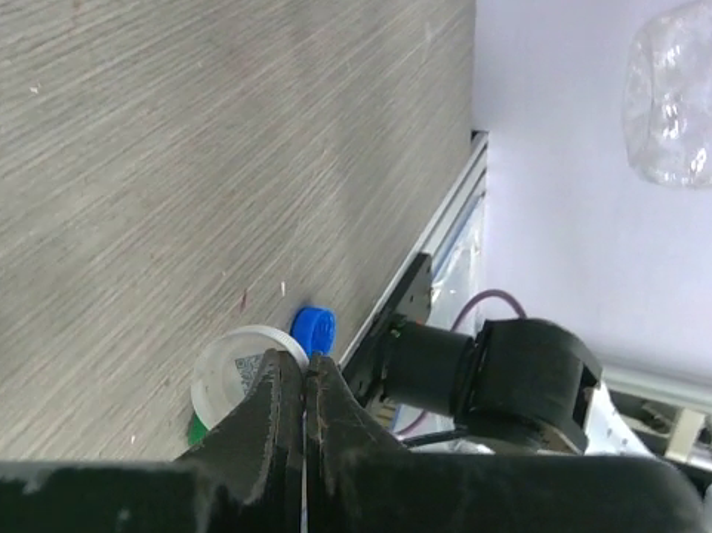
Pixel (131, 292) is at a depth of 0.197 meters.
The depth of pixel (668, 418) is 0.870 meters.
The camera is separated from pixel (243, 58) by 0.232 meters.
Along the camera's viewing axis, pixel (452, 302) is 0.625 meters out.
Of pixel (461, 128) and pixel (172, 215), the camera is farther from pixel (461, 128).
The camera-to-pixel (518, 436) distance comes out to 0.366 meters.
